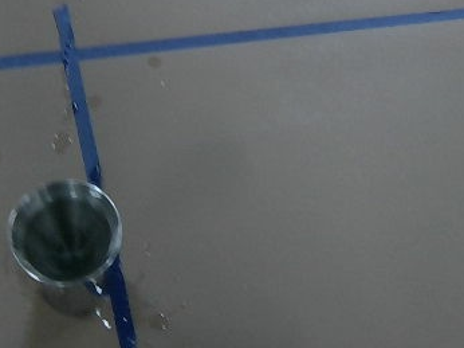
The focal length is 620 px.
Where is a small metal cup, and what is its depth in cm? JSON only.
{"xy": [66, 225], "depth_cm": 31.1}
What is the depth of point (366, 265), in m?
0.436
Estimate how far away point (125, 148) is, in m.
0.423
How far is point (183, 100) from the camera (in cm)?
44.7
